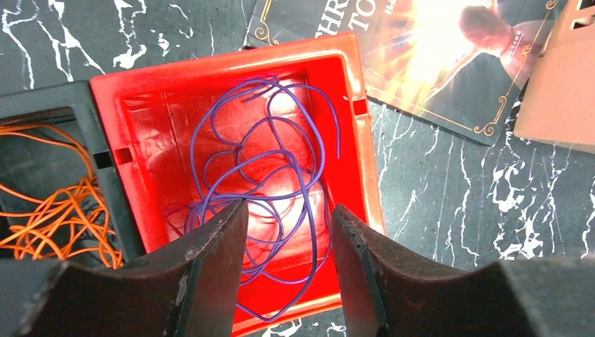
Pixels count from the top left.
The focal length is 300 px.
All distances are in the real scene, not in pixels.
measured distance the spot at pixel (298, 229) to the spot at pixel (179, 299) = 17.6 cm
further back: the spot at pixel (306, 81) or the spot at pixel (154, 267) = The spot at pixel (306, 81)
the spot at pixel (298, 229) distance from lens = 23.5 cm
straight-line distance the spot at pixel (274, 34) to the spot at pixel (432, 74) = 11.9 cm
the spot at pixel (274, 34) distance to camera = 20.1 cm
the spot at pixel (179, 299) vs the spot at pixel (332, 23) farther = The spot at pixel (332, 23)
